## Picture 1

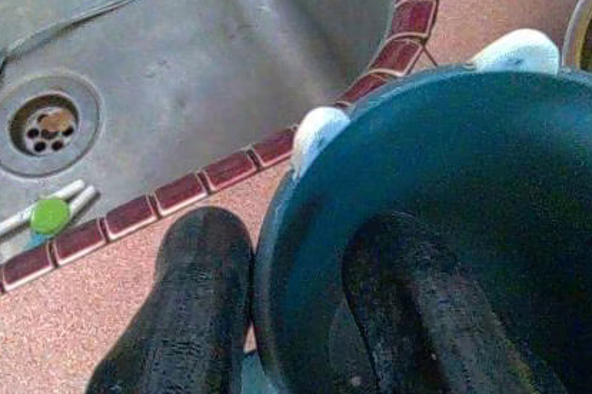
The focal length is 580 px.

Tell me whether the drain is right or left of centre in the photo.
Left.
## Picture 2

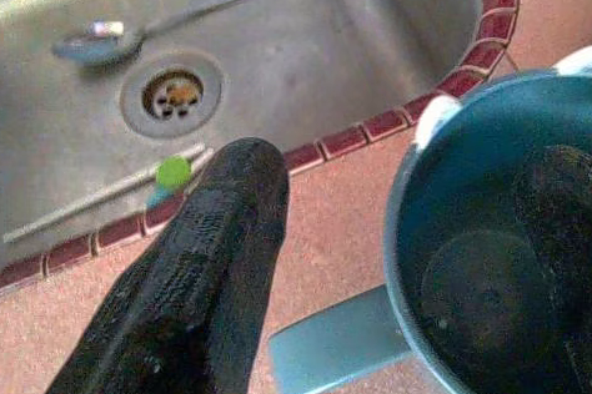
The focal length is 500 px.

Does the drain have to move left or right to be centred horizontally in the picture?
Right.
